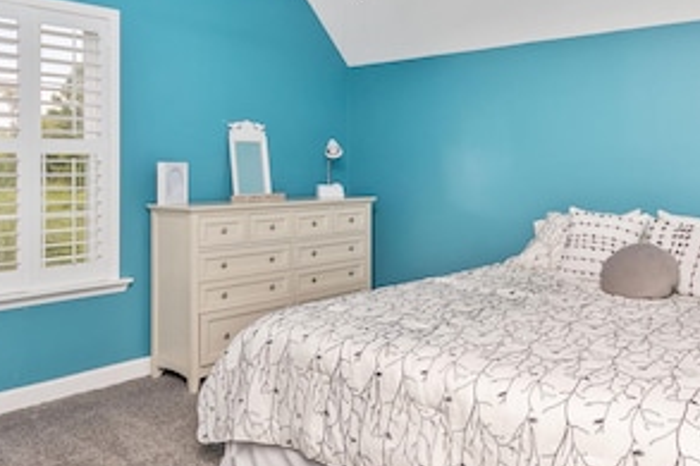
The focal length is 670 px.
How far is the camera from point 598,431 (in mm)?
1739

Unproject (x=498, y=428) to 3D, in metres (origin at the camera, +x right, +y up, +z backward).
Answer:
(0.43, -0.55, -1.94)

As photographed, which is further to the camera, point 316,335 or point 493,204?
point 493,204

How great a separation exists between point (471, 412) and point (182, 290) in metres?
2.39

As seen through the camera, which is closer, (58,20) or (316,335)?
(316,335)

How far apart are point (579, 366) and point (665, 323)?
71 cm

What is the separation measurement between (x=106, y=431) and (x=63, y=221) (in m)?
1.16

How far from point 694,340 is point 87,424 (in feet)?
9.30

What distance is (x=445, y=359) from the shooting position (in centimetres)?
218

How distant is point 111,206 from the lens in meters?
4.02

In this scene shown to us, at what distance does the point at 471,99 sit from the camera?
456 cm

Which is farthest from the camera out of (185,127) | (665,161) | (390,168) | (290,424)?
(390,168)

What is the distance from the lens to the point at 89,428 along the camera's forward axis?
3486 millimetres

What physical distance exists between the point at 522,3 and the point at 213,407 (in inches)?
112

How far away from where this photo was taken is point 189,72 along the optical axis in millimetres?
4291

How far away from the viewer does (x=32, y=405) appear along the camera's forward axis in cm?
383

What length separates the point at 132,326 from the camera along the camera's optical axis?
421cm

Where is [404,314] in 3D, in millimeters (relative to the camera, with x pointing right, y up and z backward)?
(235, -316, -2708)

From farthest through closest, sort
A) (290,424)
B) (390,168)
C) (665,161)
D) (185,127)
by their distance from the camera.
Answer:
(390,168), (185,127), (665,161), (290,424)

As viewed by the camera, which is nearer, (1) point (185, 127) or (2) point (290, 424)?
(2) point (290, 424)

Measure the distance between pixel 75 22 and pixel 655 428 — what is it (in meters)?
3.50

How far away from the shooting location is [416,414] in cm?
215

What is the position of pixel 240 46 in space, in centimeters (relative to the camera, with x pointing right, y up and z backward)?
(-72, 128, -454)
